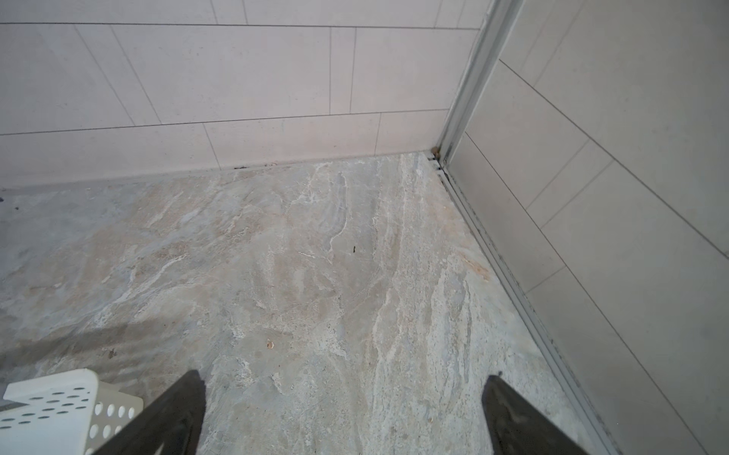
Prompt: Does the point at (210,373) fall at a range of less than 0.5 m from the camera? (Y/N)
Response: Y

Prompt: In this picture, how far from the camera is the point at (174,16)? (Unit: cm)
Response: Approximately 31 cm

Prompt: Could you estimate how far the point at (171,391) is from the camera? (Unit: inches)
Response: Approximately 3 in

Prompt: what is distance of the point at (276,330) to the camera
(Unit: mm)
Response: Approximately 317 mm

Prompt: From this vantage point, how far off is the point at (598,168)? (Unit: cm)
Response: Approximately 29 cm

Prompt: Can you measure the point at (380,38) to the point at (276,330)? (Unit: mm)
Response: Approximately 412 mm

